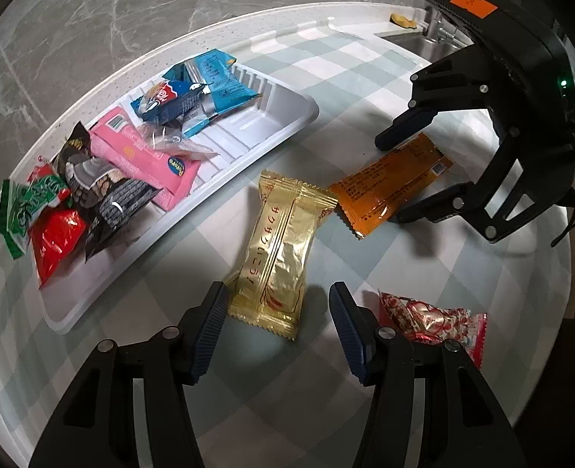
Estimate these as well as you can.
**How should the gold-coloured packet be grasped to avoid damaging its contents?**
Gently, with light pressure across its sides.

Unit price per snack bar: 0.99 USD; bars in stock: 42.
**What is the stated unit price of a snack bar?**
0.99 USD

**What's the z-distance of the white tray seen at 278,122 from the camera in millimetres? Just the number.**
195

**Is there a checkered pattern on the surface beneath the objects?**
Yes, the surface displays a checkered pattern.

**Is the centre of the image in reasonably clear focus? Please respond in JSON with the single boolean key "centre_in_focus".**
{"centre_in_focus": true}

